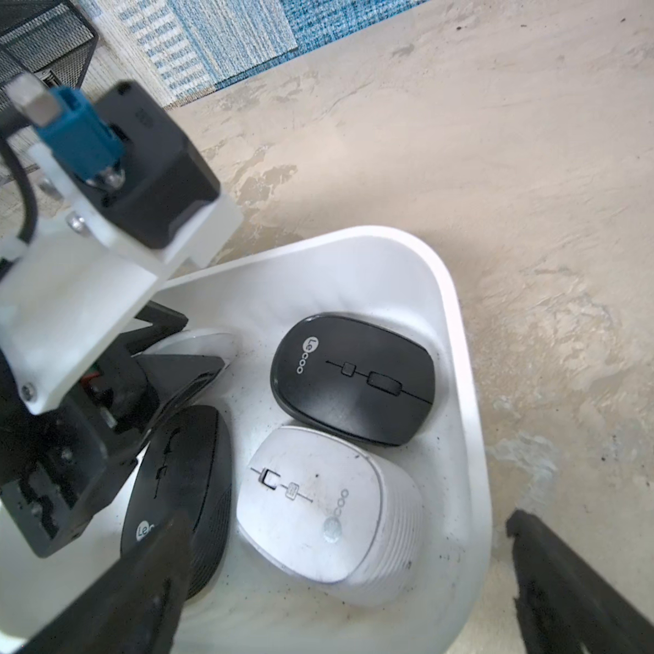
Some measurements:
Q: Give the true size of the white mouse at [331, 514] along its longest axis. Tell me briefly.
A: 94 mm end to end.
Q: Does a 30 mm opening suffice to grasp the black mouse at [353, 379] across its width?
A: no
Q: Quick one: depth of the white mouse at [331, 514]? Tell me briefly.
A: The camera is 163 mm from the white mouse at [331, 514].
